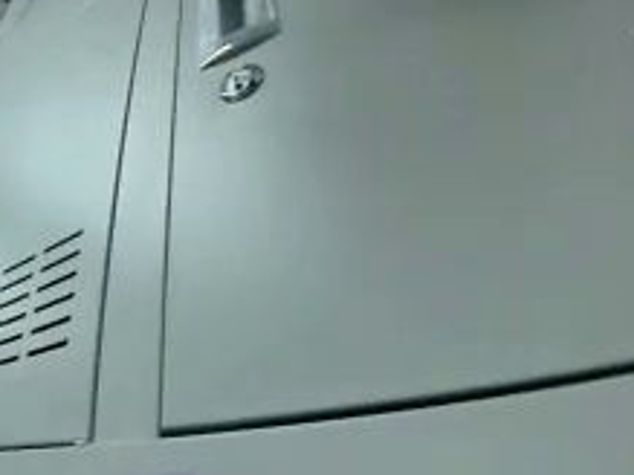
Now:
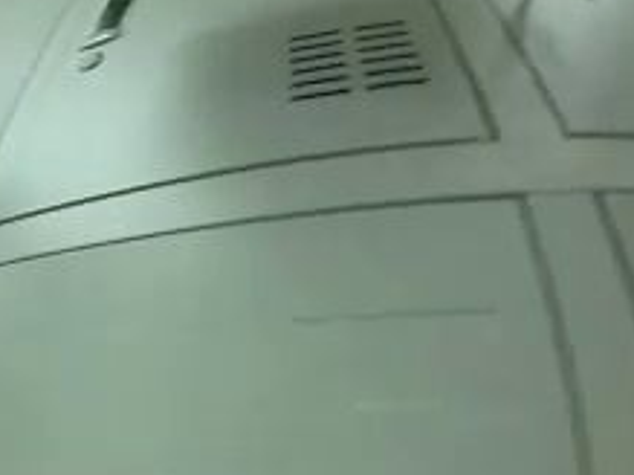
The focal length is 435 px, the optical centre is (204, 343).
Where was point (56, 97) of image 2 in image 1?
[199, 156]
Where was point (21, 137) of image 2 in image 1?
[159, 239]
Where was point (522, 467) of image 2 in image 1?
out of view
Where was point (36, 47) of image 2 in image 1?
[119, 76]
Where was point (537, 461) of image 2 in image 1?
out of view
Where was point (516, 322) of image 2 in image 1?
out of view
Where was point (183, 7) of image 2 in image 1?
out of view
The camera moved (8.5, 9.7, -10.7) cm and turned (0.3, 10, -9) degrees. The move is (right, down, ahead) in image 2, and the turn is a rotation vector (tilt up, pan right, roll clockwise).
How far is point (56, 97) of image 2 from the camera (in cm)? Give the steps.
Same point in image 1: (199, 156)
Lens distortion: too large to triangulate
Estimated depth ≈ 27.7 cm
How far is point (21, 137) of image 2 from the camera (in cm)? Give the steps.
Same point in image 1: (159, 239)
Lens distortion: too large to triangulate
Estimated depth ≈ 27.0 cm
